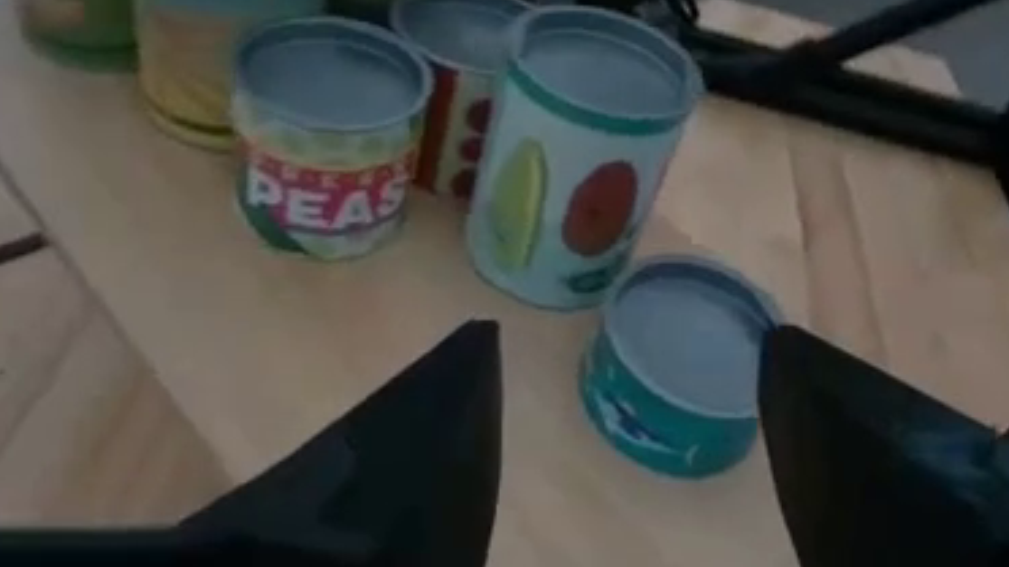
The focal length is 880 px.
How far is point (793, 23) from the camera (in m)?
0.87
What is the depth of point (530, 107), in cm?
26.6
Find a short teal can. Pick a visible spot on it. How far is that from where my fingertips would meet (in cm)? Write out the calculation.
Where the fingertips would meet: at (648, 374), depth ~ 11.0 cm
Short teal can: at (674, 362), depth ~ 26.6 cm
Forward = object depth - fingertip depth = 26.6 - 11.0 = 15.6 cm
Right of the fingertips ~ 2.2 cm
Down from the fingertips ~ 2.4 cm
Total distance = sqrt(forward**2 + right**2 + down**2) = sqrt(15.6**2 + 2.2**2 + 2.4**2) = 15.9 cm
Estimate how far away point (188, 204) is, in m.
0.30
